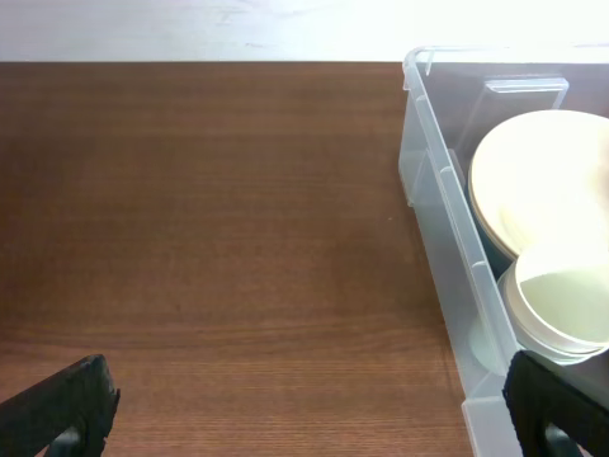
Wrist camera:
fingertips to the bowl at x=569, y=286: 9.7 in
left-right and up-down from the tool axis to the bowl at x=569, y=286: right: 6.7 in, then down: 3.2 in
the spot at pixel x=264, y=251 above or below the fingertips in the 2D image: above
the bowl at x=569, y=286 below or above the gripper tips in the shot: above
